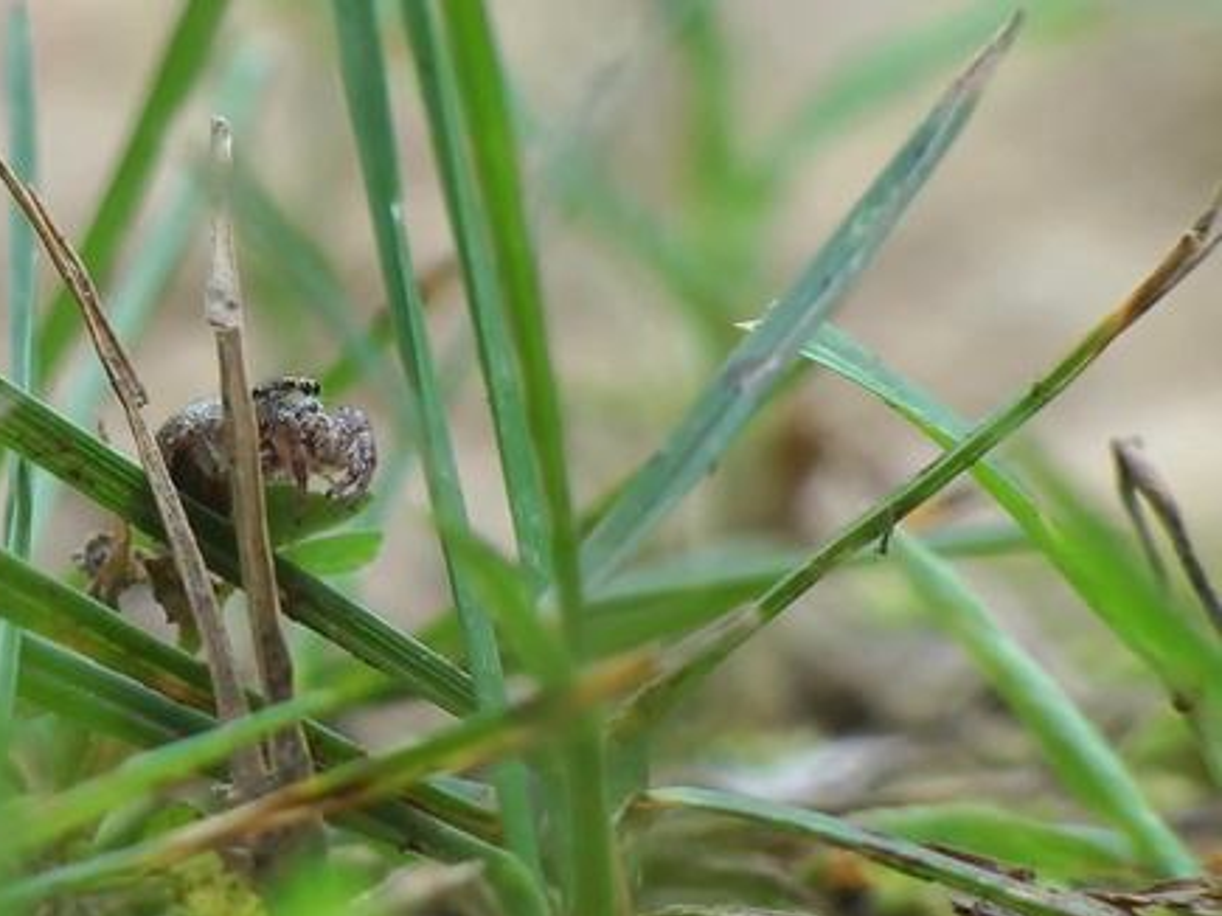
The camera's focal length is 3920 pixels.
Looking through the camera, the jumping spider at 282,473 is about 113 millimeters away.
